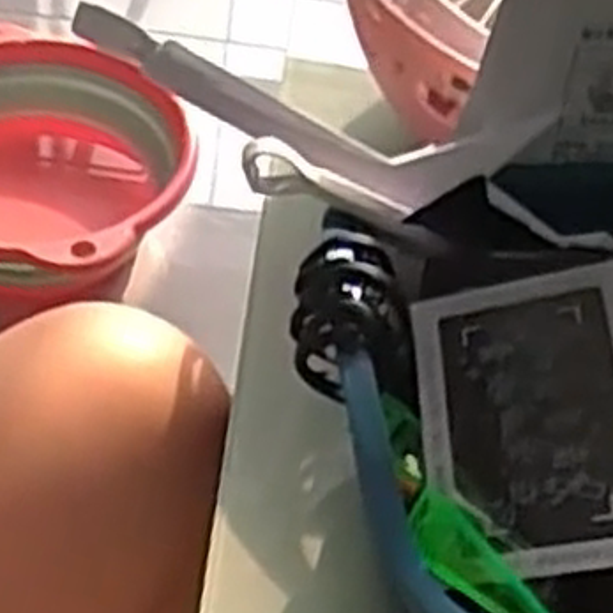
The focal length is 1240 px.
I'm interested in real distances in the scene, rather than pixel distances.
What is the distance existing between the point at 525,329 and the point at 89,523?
0.212m

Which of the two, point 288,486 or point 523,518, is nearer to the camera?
point 523,518

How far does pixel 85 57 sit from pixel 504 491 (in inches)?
34.18

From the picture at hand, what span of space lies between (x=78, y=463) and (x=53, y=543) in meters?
0.035

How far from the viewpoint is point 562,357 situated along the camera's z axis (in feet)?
1.114

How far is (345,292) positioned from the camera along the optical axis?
0.349 m

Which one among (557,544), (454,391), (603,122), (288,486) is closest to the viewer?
(557,544)

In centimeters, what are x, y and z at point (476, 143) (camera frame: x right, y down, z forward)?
(5.2, -5.1, 38.9)

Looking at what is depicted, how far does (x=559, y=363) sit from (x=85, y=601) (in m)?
0.237

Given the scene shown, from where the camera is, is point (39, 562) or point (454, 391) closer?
point (454, 391)

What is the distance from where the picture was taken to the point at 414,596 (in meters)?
0.315

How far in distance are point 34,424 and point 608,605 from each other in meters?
0.243

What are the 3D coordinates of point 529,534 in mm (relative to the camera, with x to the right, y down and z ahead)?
(54, 55, 319)

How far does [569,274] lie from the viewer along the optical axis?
0.351 meters

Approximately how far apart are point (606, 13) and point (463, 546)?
167 millimetres

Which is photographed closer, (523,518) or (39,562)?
(523,518)

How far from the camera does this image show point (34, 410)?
0.475 m

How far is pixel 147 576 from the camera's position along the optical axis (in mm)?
485

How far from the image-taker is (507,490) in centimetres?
32.8

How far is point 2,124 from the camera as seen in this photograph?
116.4 cm

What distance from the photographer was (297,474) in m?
0.461

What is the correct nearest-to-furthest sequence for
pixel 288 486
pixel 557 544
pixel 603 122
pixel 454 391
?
pixel 557 544 → pixel 454 391 → pixel 603 122 → pixel 288 486

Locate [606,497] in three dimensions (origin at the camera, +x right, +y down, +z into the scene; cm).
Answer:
(7.3, 4.6, 31.8)
